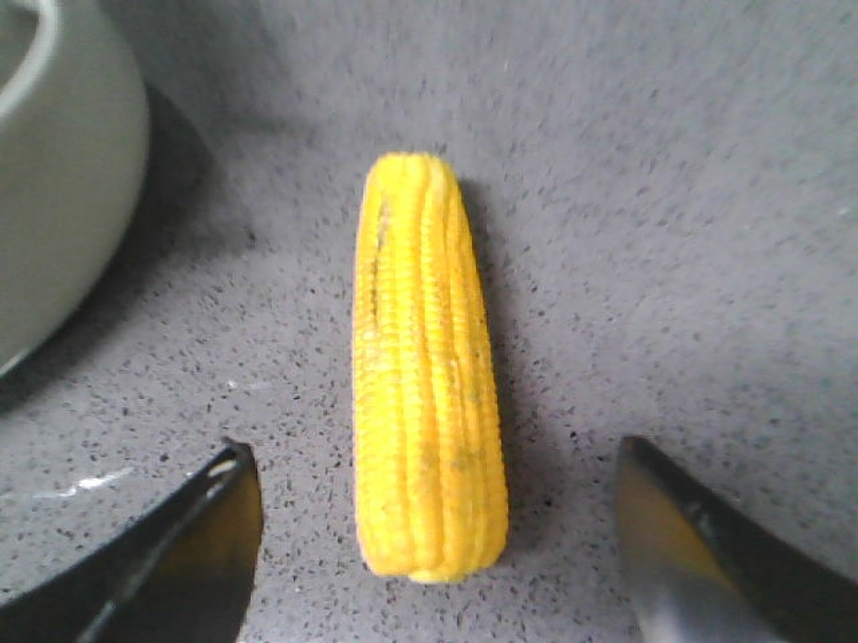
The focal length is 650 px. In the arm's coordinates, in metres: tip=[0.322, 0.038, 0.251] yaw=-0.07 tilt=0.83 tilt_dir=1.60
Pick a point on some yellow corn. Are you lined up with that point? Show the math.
Yellow corn: at (431, 485)
Going straight down, the gripper lands at: (470, 546)
Offset right in the picture ≈ -0.010 m
Offset up in the picture ≈ 0.017 m
Picture right, in the arm's axes = (cos(yaw), sin(yaw)) = (cos(-0.07), sin(-0.07)) = (0.998, -0.070)
Picture up, in the arm's axes = (-sin(yaw), cos(yaw)) = (0.070, 0.998)
Move = offset right × picture right + offset up × picture up = -0.010 × (0.998, -0.070) + 0.017 × (0.070, 0.998) = (-0.009, 0.018) m
Target = tip + move = (0.322, 0.038) + (-0.009, 0.018) = (0.313, 0.056) m
Distance to move = √((-0.009)² + 0.018²) = 0.02012 m
Lined up (within 0.02 m)? 0.02012 ≥ 0.02, so no
